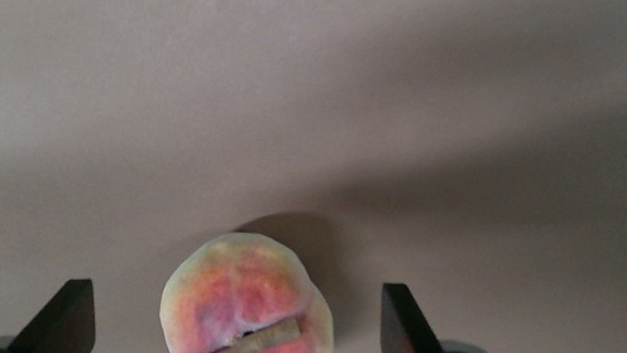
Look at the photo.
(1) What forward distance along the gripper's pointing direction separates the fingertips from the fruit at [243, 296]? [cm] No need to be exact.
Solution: 3
